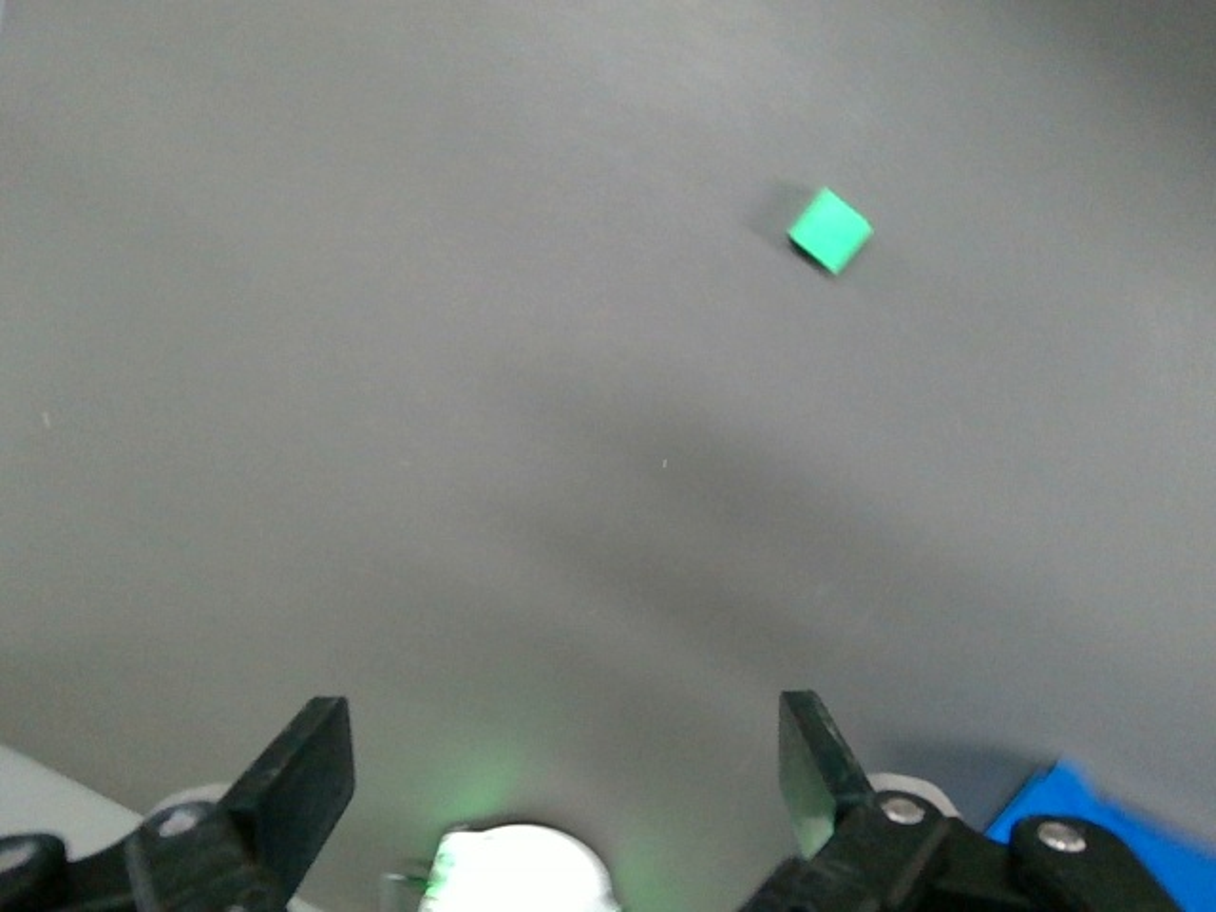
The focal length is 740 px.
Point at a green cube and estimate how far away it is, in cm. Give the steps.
Location: (829, 232)
Edge pixels: (805, 211), (856, 253)
Span in the image = √((856 - 805)² + (253 - 211)²) = 66 px
Physical span ≈ 4.4 cm
Depth = focal length × physical span / span in the image = 740 × 4.4 / 66 = 49.3 cm
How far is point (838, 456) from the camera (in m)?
0.536
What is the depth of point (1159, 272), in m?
0.469
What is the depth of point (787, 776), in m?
0.146
